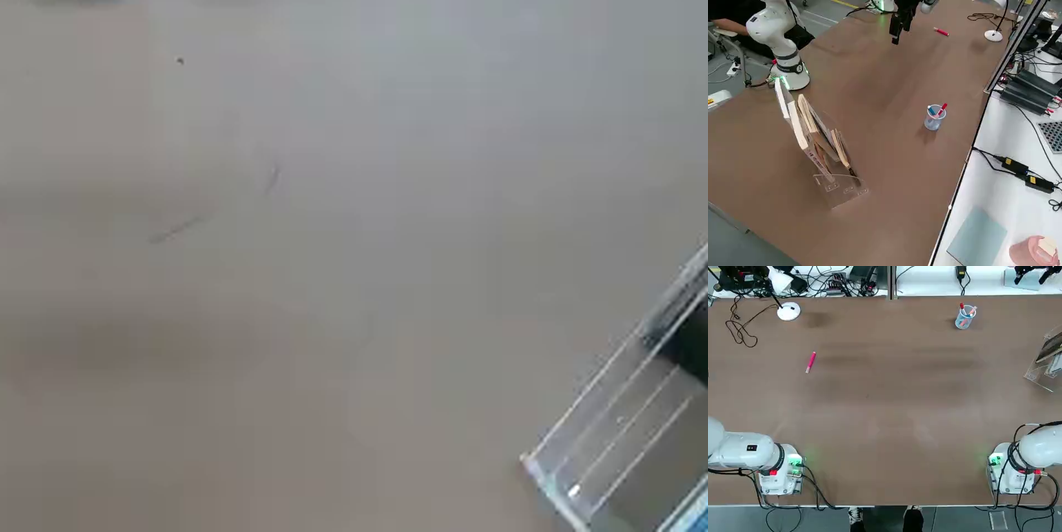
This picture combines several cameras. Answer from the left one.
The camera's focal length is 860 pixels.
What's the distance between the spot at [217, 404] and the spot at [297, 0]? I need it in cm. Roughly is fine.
28 cm

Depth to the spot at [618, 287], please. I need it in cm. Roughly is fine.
62 cm

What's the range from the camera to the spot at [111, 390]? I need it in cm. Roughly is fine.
59 cm

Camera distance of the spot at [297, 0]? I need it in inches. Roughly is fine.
22 in

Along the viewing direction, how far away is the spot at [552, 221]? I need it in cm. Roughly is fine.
60 cm

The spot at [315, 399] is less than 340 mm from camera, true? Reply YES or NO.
NO

